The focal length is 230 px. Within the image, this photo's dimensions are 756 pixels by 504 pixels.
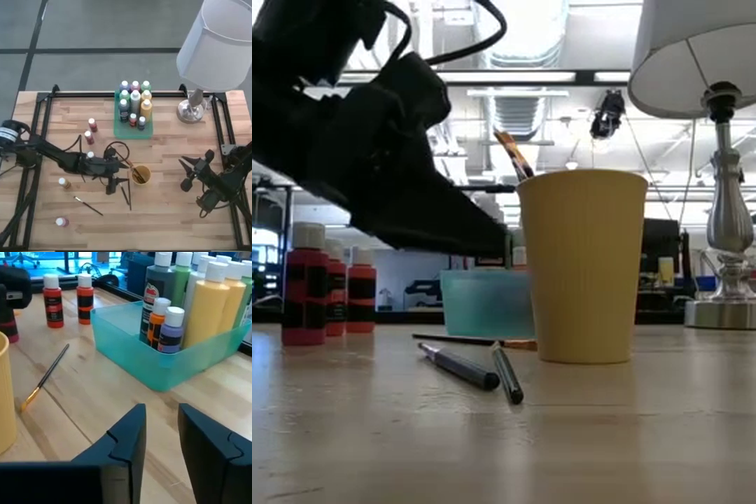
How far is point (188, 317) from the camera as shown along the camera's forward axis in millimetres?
347

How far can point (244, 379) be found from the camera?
0.36m

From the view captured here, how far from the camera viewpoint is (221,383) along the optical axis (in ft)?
1.16

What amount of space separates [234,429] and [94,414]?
6.92 inches

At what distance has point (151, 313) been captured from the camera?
36.9cm

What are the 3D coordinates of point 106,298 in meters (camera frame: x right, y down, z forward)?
(-0.055, -0.232, 0.666)

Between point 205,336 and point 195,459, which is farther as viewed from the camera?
point 205,336

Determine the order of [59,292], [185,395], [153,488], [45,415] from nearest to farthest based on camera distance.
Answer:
1. [153,488]
2. [45,415]
3. [185,395]
4. [59,292]

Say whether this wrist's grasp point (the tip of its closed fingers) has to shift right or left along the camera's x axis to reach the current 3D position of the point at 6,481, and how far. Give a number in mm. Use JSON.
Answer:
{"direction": "left", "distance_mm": 37}

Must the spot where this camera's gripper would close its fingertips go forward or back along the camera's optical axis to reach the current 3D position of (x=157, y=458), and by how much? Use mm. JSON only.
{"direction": "forward", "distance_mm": 127}

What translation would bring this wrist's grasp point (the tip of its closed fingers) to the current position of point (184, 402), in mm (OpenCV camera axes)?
(62, 16, 202)

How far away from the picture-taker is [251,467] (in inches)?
1.91

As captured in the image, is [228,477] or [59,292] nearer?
[228,477]

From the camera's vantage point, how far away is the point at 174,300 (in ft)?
1.31

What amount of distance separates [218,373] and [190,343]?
0.07 m

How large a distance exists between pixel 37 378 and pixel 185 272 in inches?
11.72

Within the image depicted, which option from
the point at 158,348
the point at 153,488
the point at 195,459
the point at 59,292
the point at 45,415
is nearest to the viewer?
the point at 195,459

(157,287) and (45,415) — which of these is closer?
(45,415)

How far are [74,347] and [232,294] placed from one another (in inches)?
10.86

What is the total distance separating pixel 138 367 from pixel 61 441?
14.6 centimetres

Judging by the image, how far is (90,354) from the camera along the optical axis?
400 millimetres

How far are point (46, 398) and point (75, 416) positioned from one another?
0.05 meters

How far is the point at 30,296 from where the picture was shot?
0.32 m

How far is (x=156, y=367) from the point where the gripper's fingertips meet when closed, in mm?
194

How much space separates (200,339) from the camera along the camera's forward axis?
0.34 meters

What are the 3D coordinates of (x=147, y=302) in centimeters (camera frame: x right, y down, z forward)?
(3.9, -13.3, 39.7)

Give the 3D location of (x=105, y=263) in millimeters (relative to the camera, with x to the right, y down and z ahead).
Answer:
(-409, -2384, 4731)
